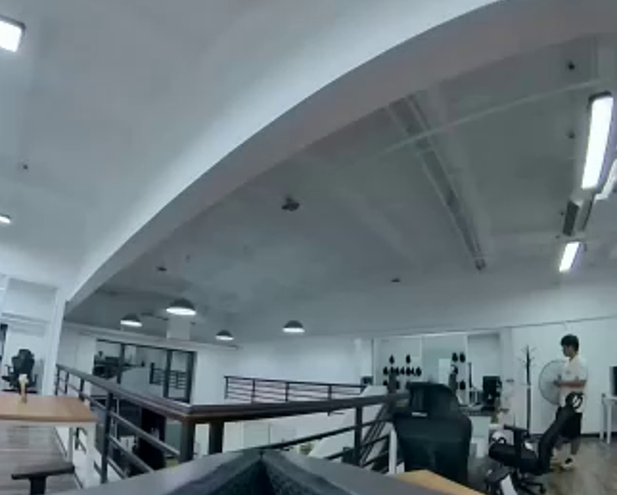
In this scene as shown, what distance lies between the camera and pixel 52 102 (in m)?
2.188

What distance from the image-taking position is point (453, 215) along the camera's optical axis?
4.075m

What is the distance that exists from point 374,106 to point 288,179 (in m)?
2.564

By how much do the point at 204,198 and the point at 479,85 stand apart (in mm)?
2438

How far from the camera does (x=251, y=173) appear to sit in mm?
1447

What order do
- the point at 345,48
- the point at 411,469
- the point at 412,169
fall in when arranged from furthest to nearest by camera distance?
the point at 412,169 > the point at 411,469 > the point at 345,48

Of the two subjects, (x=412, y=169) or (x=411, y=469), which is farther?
(x=412, y=169)

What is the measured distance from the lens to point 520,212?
388.8 cm

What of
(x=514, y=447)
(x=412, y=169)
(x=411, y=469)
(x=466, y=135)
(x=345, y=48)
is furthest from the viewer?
(x=412, y=169)

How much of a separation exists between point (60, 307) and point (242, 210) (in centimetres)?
363.4

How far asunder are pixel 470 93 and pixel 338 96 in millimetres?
2017

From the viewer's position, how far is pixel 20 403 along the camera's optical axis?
1.270 m

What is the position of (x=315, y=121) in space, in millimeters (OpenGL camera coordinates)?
(34, 509, -1171)

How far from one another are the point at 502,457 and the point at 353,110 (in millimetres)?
3156

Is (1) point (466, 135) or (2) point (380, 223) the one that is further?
(2) point (380, 223)

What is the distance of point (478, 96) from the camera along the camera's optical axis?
2.394 metres

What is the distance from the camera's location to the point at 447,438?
120.9 centimetres

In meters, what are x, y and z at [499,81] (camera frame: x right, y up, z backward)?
(1.616, 1.450, -2.207)

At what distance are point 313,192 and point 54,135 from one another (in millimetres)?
3201

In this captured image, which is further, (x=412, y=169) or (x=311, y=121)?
(x=412, y=169)

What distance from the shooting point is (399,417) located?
1.461 m

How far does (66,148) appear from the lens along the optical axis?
2751 mm

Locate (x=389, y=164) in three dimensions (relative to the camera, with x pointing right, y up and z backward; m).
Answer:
(0.927, 0.960, -3.332)
